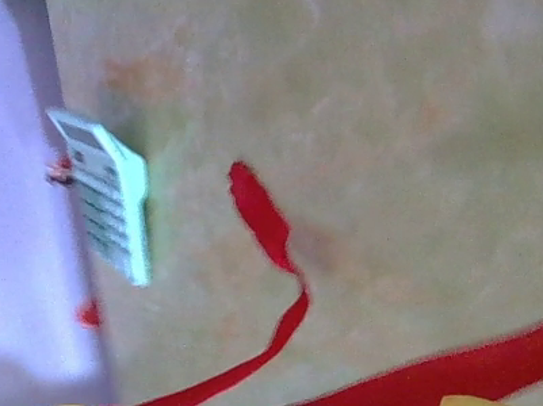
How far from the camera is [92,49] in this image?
475 millimetres

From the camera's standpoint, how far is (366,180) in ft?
0.771

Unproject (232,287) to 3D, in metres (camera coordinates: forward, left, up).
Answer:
(0.335, 0.025, -0.054)

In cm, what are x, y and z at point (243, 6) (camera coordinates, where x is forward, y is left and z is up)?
(29.0, 1.6, 10.7)

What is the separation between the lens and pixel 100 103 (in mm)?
477

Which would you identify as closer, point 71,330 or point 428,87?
point 428,87

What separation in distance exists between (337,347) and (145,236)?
223 millimetres

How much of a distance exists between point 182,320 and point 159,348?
0.204 feet

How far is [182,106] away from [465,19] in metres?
0.212

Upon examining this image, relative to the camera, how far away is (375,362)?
0.242m

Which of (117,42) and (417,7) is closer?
(417,7)

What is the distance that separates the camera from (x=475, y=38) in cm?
18.7

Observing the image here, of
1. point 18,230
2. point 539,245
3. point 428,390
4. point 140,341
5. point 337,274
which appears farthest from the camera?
point 18,230

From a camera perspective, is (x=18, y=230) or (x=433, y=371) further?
(x=18, y=230)

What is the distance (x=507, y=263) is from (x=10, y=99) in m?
0.595

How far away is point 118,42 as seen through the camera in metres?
0.429

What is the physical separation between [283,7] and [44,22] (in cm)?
49.3

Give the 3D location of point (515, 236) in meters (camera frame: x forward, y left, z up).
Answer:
(0.183, -0.084, -0.012)

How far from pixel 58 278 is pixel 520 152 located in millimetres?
561

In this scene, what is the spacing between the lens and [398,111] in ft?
0.710

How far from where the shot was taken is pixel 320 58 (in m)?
0.248

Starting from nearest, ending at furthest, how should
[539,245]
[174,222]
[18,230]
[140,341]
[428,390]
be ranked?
[428,390] → [539,245] → [174,222] → [140,341] → [18,230]

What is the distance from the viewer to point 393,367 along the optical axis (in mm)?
235
